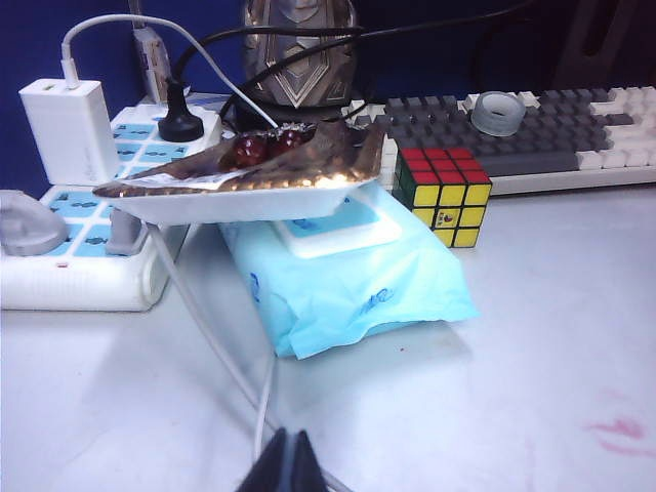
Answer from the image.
Question: am I lined up on the light-blue tissue pack located at (x=322, y=302) to within 30 mm
Options: Yes | No
Answer: No

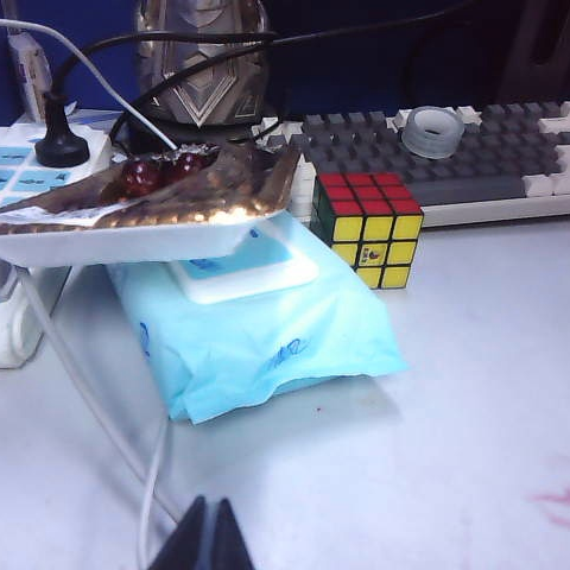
Question: am I lined up on the light-blue tissue pack located at (x=223, y=356) to within 30 mm
Options: No | Yes
Answer: No

